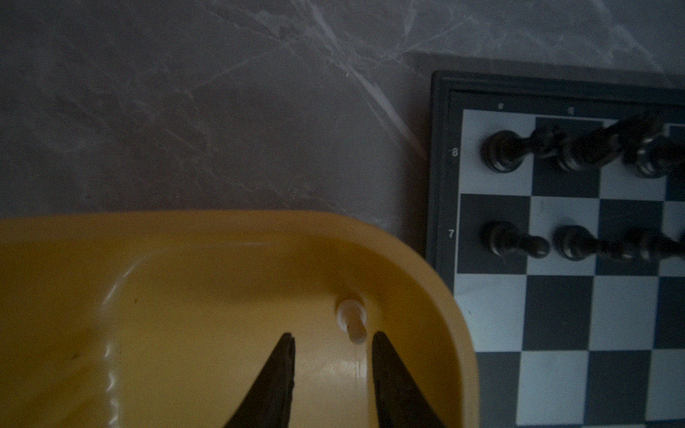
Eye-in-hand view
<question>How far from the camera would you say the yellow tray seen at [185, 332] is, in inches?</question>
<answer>The range from the camera to the yellow tray seen at [185, 332] is 4.8 inches.</answer>
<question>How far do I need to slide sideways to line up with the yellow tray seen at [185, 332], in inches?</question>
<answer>The side offset from the fingertips to the yellow tray seen at [185, 332] works out to 2.9 inches left.</answer>
